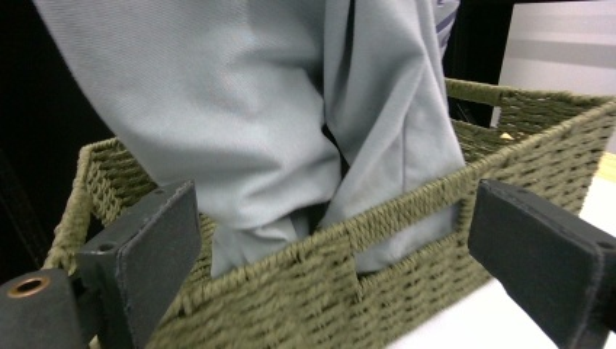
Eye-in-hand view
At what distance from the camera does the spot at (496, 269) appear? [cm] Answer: 8.5 cm
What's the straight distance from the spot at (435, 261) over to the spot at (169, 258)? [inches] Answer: 6.8 in
